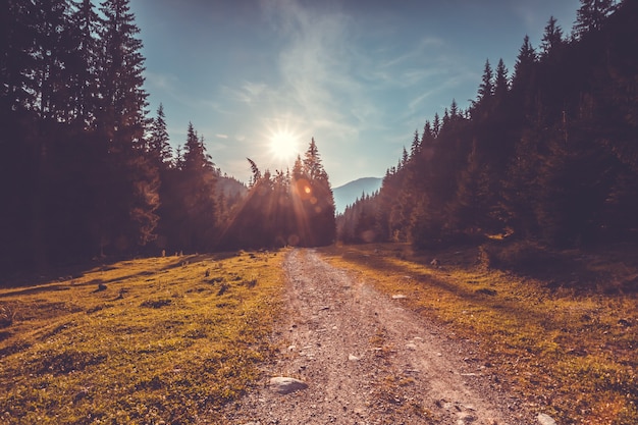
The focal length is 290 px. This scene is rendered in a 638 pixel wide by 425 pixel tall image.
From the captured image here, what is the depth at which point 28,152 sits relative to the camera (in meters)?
26.2

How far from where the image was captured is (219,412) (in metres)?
6.02

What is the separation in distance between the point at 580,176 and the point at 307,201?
62985mm

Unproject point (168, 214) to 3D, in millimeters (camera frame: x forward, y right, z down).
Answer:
(56531, -29013, 393)

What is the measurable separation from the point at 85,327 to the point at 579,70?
202ft

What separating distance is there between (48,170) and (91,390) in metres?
29.1

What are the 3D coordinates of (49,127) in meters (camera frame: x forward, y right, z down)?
(28.69, -26.40, -8.28)

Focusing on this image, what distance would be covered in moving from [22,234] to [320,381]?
107ft

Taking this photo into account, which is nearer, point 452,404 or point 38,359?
point 452,404

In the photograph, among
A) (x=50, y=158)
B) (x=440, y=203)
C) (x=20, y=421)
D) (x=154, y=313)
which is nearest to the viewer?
(x=20, y=421)

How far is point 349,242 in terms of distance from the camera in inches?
2844

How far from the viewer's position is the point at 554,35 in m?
63.2

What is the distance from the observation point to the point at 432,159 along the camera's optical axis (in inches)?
2564

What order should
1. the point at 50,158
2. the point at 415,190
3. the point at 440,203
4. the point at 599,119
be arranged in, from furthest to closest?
the point at 415,190, the point at 440,203, the point at 50,158, the point at 599,119

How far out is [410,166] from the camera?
7788cm

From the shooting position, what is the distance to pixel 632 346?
878 cm

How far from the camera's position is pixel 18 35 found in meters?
26.0

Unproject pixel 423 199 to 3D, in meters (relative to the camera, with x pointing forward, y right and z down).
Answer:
(34.56, 12.33, -1.56)

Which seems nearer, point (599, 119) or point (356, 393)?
point (356, 393)

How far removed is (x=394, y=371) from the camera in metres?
7.71

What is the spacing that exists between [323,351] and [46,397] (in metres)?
6.75

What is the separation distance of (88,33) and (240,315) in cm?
3989

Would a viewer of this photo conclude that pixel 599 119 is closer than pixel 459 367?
No
